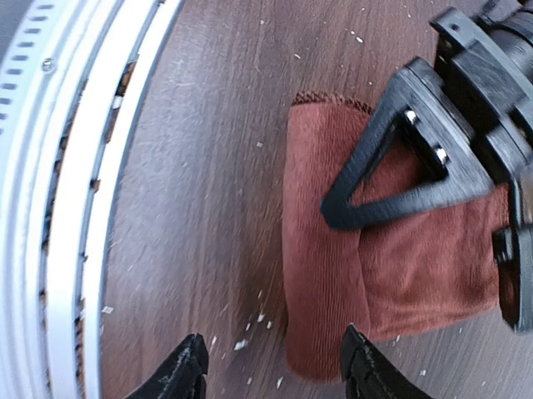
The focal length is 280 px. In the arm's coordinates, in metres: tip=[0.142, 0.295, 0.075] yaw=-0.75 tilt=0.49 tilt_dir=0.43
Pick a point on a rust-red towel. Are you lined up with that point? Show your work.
Rust-red towel: pixel (419, 273)
Going straight down, the gripper lands at: (251, 295)
Offset right in the picture ~ 0.108 m
Offset up in the picture ~ 0.006 m
Picture right, in the arm's axes = (cos(yaw), sin(yaw)) = (cos(-0.75), sin(-0.75)) = (0.732, -0.682)
Picture up, in the arm's axes = (-sin(yaw), cos(yaw)) = (0.682, 0.732)
Move = offset right * picture right + offset up * picture up = 0.108 * (0.732, -0.682) + 0.006 * (0.682, 0.732) = (0.083, -0.069) m
Target = tip + move = (0.142, 0.295) + (0.083, -0.069) = (0.225, 0.226) m
Length of the move = sqrt(0.083**2 + (-0.069)**2) = 0.108 m
Lined up (within 0.02 m)? 0.108 >= 0.02, so no
